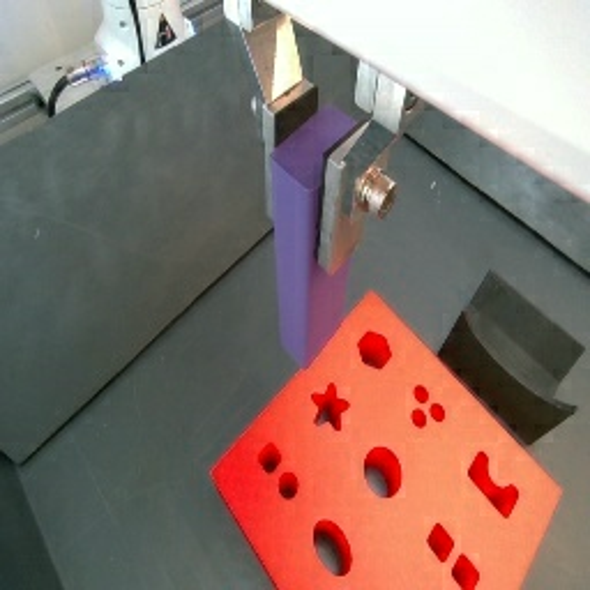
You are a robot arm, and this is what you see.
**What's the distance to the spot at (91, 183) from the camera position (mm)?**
Relative to the camera, the spot at (91, 183) sits at a depth of 377 mm.

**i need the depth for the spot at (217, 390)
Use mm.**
From where the picture was taken, the spot at (217, 390) is about 412 mm away.

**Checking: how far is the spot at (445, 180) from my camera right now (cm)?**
Seen from the camera, the spot at (445, 180) lies at a depth of 57 cm.

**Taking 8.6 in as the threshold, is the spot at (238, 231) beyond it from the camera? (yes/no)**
Yes.

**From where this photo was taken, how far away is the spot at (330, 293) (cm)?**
In camera coordinates, the spot at (330, 293) has a depth of 18 cm.

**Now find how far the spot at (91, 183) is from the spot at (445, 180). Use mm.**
As the crow flies, the spot at (445, 180) to the spot at (91, 183) is 501 mm.

